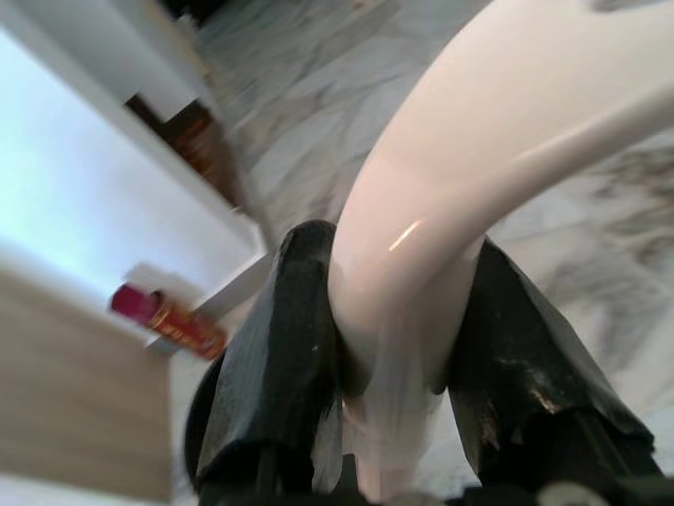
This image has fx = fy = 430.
Input: From where this photo was taken, how far away is point <608, 309>?
a) 132 inches
b) 29 inches
c) 14 inches
d) 62 inches
Output: b
Input: Is point <175, 341> further back in the scene than point <65, 70>?
a) No
b) Yes
Output: b
Input: How far back from the lens is point <17, 345>?
a) 10 inches
b) 62 inches
c) 18 inches
d) 34 inches
Output: d
Input: Tell me if point <318, 313> is beyond 1.2 inches from the camera.
a) No
b) Yes
Output: b
Input: Depth of point <649, 199> from the viewer?
a) 45 inches
b) 32 inches
c) 22 inches
d) 15 inches
Output: b
Input: what depth is point <16, 39> at
a) 60 inches
b) 29 inches
Output: b
Input: What's the length of the vector from point <608, 309> to point <318, 313>?
a) 33 inches
b) 16 inches
Output: a
